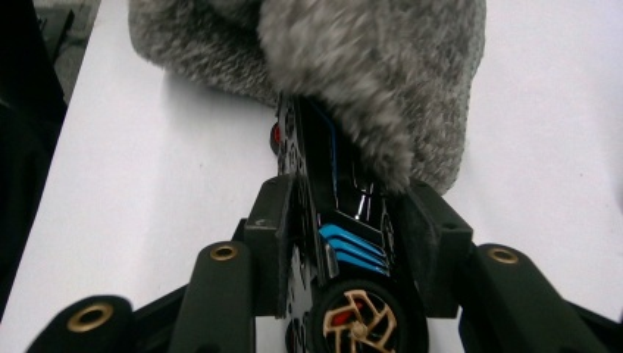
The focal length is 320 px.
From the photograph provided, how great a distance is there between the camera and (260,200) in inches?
3.22

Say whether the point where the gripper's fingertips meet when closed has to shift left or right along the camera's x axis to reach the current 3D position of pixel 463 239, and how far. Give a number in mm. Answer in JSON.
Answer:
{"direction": "right", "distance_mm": 24}

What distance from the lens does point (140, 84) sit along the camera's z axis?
0.18 meters

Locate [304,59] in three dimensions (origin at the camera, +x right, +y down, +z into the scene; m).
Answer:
(-0.002, -0.029, 0.081)

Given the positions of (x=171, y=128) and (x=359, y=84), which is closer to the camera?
(x=359, y=84)

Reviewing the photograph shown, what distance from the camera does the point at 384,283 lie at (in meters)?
0.07

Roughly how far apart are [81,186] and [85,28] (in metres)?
1.29

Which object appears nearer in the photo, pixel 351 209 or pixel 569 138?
pixel 351 209

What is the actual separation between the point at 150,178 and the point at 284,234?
4.00 inches

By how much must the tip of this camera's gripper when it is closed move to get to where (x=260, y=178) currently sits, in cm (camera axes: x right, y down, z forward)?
(-3.3, -0.5, 4.4)

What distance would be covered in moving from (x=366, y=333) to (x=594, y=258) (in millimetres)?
164

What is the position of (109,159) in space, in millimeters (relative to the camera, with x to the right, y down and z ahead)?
(-96, -8, 151)

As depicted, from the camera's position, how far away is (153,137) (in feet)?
0.53

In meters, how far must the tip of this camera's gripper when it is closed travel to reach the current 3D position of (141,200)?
0.09

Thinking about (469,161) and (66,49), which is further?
(66,49)

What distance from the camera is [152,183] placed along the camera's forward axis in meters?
0.15

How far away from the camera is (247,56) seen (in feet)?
0.51

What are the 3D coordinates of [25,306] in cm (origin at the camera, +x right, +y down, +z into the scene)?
(-10.6, 4.8, 11.8)

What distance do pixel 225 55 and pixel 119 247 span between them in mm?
98

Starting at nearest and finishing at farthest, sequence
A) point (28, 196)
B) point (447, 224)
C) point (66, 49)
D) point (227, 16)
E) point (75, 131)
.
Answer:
1. point (447, 224)
2. point (227, 16)
3. point (75, 131)
4. point (28, 196)
5. point (66, 49)

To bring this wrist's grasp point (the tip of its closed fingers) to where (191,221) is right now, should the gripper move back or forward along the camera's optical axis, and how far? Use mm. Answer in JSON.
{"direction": "forward", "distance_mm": 30}

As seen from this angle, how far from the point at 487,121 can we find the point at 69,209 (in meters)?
0.23

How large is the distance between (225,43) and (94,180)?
0.286ft

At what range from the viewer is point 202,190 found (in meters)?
0.15

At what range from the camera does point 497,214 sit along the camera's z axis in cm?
16.4

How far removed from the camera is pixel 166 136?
16.2cm

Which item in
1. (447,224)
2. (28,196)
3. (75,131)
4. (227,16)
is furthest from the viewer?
(28,196)
